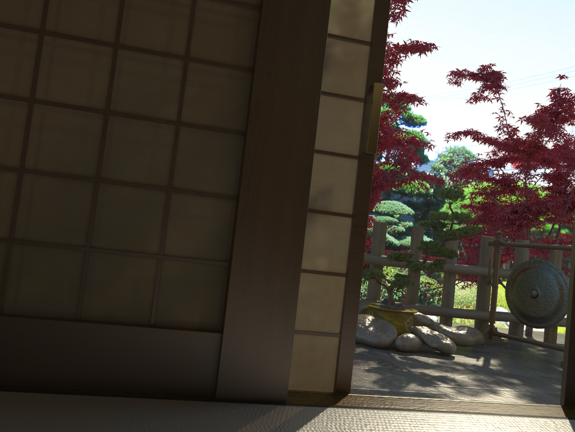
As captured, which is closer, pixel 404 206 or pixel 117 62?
pixel 117 62

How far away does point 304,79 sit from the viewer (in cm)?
188

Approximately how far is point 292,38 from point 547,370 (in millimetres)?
3103

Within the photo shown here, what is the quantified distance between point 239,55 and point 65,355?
1258 mm

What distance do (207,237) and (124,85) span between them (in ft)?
2.09

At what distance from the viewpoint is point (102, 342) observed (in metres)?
1.74

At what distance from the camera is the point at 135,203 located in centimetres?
182

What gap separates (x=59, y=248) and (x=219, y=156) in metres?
0.66

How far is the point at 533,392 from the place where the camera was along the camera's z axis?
9.42 feet

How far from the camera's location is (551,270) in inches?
166

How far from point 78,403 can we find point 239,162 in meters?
0.98

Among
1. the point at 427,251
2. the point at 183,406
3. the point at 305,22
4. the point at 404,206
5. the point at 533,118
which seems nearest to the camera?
the point at 183,406

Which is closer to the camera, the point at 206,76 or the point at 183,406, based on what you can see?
the point at 183,406

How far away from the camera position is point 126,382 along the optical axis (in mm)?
1746

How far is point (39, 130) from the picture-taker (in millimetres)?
1766

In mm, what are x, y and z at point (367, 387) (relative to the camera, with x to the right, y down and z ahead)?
(412, 884, 2565)

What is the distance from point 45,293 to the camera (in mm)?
1748

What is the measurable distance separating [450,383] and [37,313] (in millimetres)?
2228

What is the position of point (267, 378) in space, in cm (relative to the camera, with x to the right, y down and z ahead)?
(-7, 59, 180)

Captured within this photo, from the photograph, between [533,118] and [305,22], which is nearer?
[305,22]

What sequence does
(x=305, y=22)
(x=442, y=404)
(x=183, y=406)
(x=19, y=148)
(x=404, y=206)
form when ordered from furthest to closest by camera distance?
(x=404, y=206), (x=442, y=404), (x=305, y=22), (x=19, y=148), (x=183, y=406)

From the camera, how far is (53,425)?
1368 millimetres

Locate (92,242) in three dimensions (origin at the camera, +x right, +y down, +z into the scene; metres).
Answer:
(-0.70, 0.09, 1.79)
